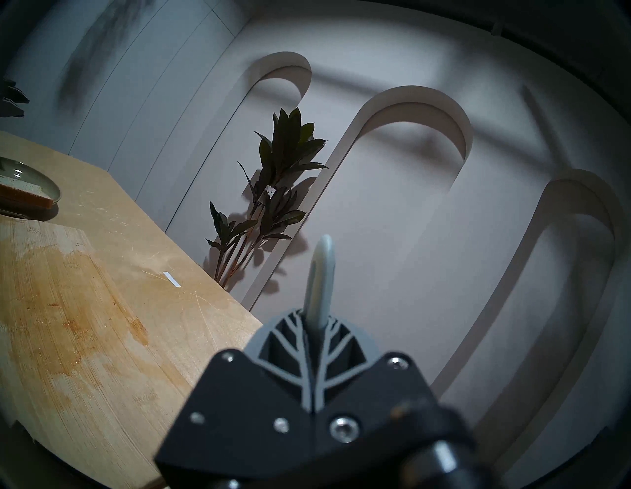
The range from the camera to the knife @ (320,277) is 9.8 centimetres.
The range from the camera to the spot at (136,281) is 32.1 centimetres.
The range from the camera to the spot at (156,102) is 196.8 centimetres.
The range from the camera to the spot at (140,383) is 17.1 centimetres.
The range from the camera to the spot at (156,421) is 15.0 centimetres.
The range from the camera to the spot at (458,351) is 137.9 centimetres.
